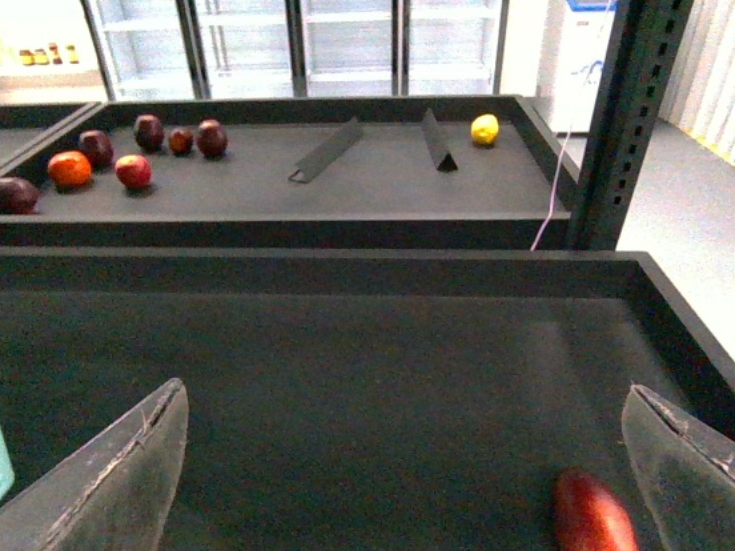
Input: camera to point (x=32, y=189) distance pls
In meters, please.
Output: 1.046
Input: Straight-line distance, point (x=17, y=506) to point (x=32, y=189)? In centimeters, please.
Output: 118.1
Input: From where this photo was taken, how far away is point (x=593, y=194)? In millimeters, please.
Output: 790
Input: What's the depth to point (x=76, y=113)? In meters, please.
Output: 1.419
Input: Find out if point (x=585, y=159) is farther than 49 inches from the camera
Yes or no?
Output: No
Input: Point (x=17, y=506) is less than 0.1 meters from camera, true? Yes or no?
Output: Yes
